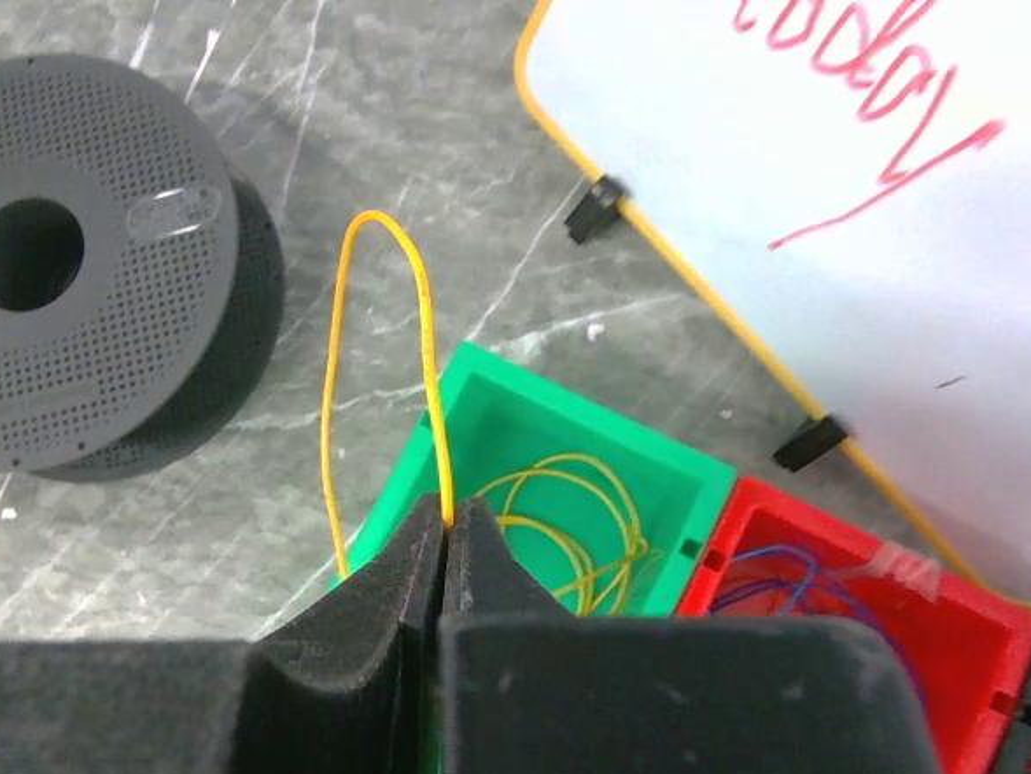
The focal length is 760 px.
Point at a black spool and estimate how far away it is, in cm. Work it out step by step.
Pixel: (25, 281)
Edges: (29, 472), (78, 56)
Apparent span = √((78 − 29)² + (472 − 56)²) = 419 px
Real span ≈ 19.7 cm
Distance = focal length × real span / apparent span = 760 × 19.7 / 419 = 35.7 cm
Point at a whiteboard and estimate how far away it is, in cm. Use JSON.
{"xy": [911, 170], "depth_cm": 28.0}
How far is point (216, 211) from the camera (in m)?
0.339
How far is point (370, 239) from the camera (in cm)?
40.3
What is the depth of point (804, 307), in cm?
33.0
